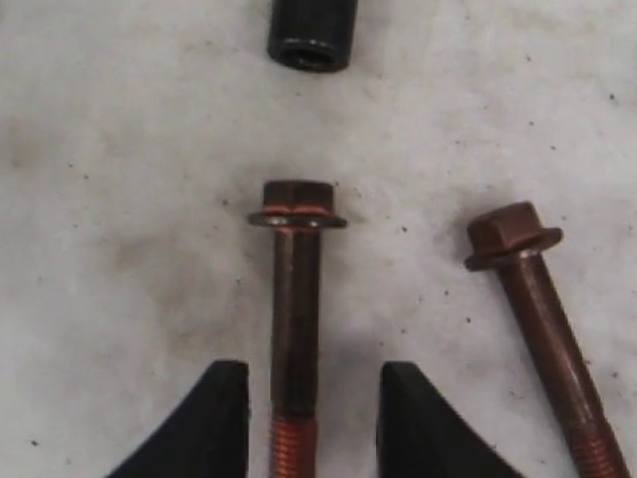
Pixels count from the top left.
1. At what distance from the camera does the point at <420, 46> appear (inches)? Tell me briefly.
5.8 in or so.
2. Can you measure the point at <210, 475> to the point at <459, 355> (inches)? Tell me briefly.
Just about 3.0 in.
3. What is the depth value of the point at <122, 326> (inches)? Tell me briefly.
Around 5.5 in.
